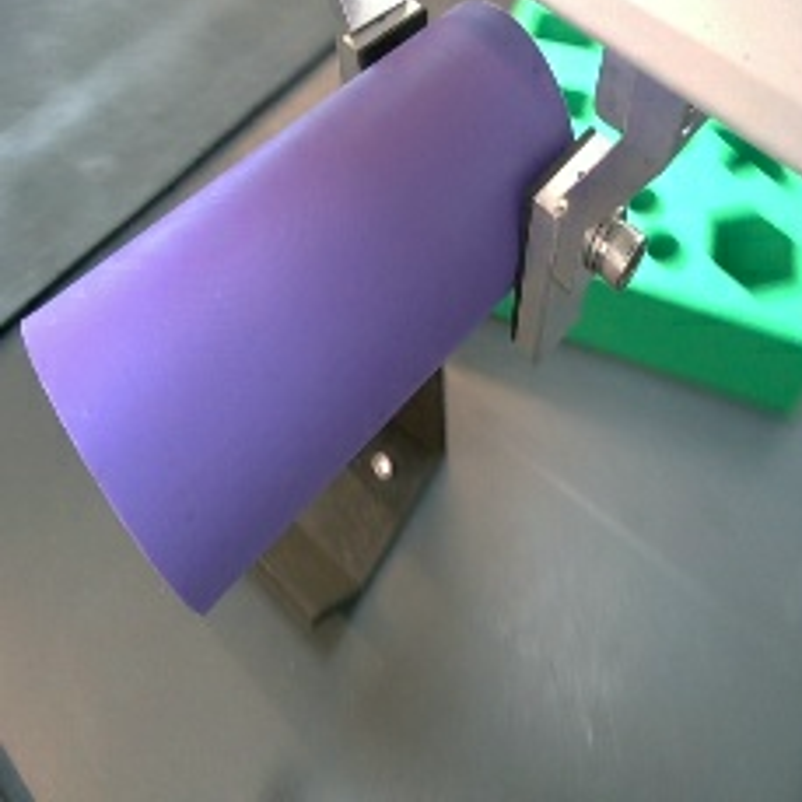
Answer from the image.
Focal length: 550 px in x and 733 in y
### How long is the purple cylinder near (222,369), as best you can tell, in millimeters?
105 millimeters

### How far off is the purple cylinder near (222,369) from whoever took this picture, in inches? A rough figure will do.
4 inches

